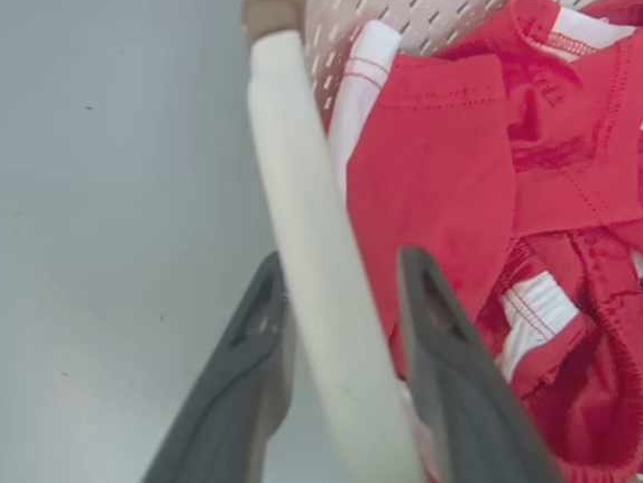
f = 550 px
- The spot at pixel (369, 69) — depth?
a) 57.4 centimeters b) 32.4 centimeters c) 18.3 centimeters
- c) 18.3 centimeters
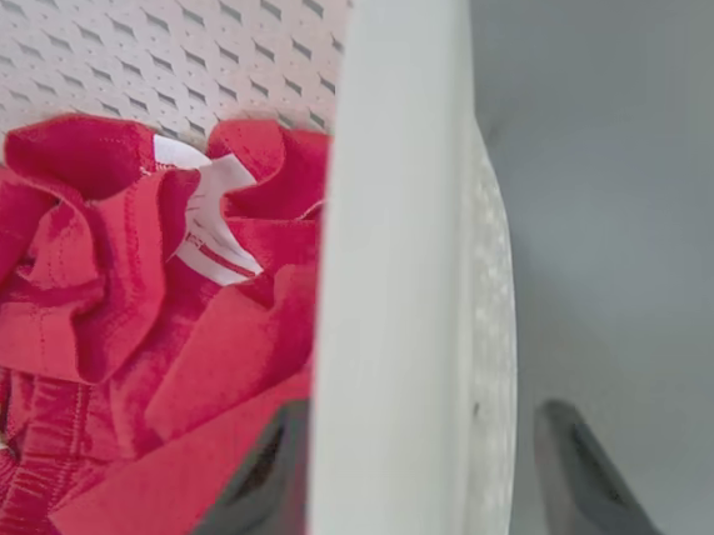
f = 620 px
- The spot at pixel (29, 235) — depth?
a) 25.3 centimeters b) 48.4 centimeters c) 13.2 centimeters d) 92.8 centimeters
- a) 25.3 centimeters
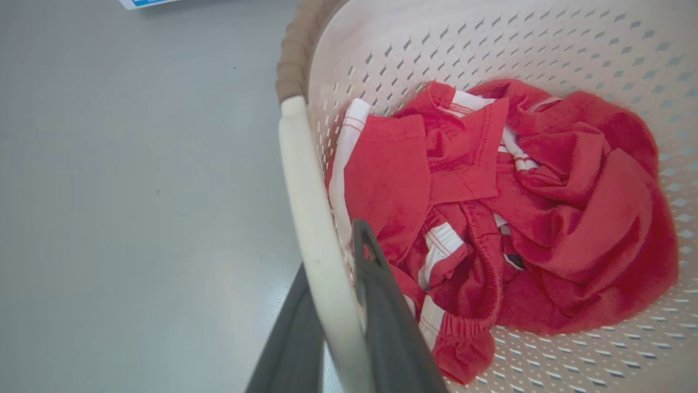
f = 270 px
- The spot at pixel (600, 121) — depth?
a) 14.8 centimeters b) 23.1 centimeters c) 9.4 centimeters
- b) 23.1 centimeters
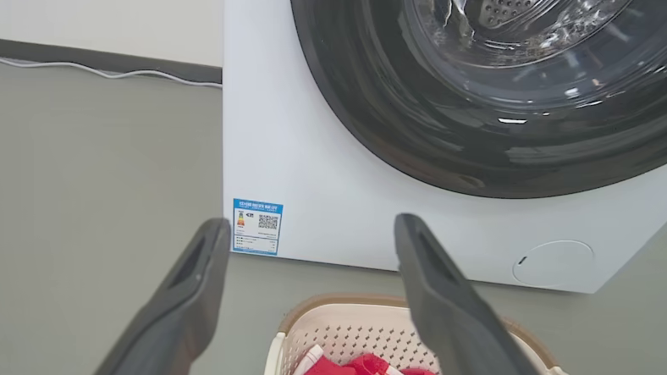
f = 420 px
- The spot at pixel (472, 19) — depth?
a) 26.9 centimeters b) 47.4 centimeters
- b) 47.4 centimeters
